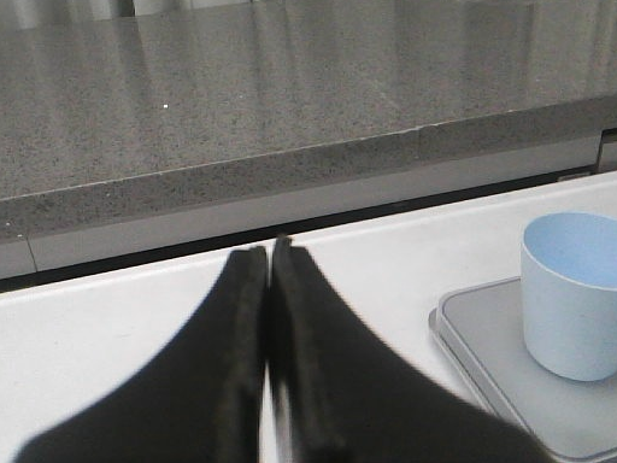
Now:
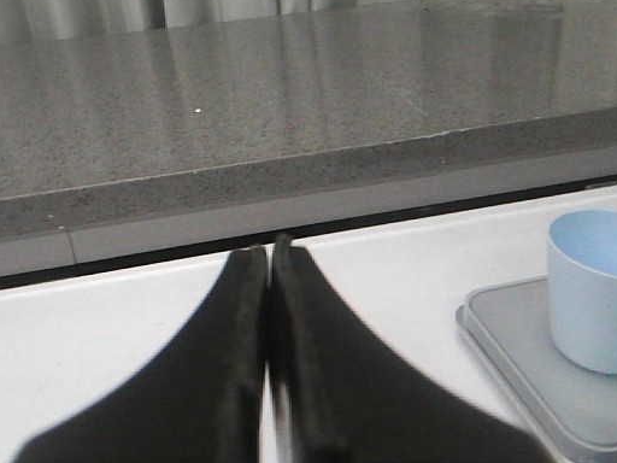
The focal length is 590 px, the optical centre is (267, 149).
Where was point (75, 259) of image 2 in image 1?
[33, 268]
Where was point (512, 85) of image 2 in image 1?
[486, 75]
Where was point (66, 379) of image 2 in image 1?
[26, 396]
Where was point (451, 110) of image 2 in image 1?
[424, 103]
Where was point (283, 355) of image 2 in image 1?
on the gripper
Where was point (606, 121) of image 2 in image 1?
[580, 112]
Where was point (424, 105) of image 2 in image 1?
[397, 98]
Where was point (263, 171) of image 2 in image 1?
[231, 171]
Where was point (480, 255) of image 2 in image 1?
[453, 252]
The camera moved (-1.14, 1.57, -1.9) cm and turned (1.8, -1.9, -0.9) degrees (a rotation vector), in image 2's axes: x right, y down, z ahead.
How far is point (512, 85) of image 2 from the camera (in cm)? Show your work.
Same point in image 1: (486, 75)
Lens distortion: small
Corrected for the turn = (486, 75) rotated by (-1.8, 1.9, 0.9) degrees = (509, 97)
Shift in y = 97 - 85 = 12 px
Pixels from centre = 97 - 149 = -52 px
Depth = (focal length * move down - pixels from centre * move ahead) / shift = (590 * 1.57 - (-52) * (-1.9)) / 12 = (926.3 - 98.8) / 12 = 827.5 / 12 = 69.0 cm
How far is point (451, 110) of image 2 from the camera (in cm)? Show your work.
Same point in image 1: (424, 103)
Lens distortion: small
Corrected for the turn = (424, 103) rotated by (-1.8, 1.9, 0.9) degrees = (445, 124)
Shift in y = 124 - 110 = 14 px
Pixels from centre = 124 - 149 = -25 px
Depth = (focal length * move down - pixels from centre * move ahead) / shift = (590 * 1.57 - (-25) * (-1.9)) / 14 = (926.3 - 47.5) / 14 = 878.8 / 14 = 62.8 cm
